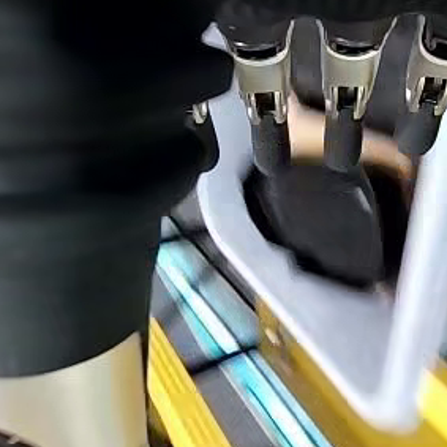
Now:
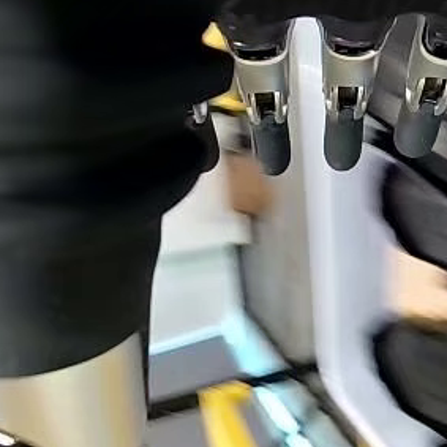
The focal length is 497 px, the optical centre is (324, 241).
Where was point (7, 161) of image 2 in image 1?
on the gripper
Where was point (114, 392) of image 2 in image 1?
on the gripper
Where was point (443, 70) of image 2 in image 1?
on the gripper
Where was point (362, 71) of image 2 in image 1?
on the gripper
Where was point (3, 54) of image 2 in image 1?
on the gripper
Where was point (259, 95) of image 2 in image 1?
on the gripper
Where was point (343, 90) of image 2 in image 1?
on the gripper
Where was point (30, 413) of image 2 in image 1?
on the gripper
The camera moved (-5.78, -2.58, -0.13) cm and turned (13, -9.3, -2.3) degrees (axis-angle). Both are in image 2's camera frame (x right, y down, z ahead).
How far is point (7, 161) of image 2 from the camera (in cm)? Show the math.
Match in image 1: it moves with the camera, so can't triangulate
Depth by eye ~ 5.1 cm
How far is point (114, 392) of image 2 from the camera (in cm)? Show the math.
Match in image 1: it moves with the camera, so can't triangulate
Depth by eye ~ 7.2 cm
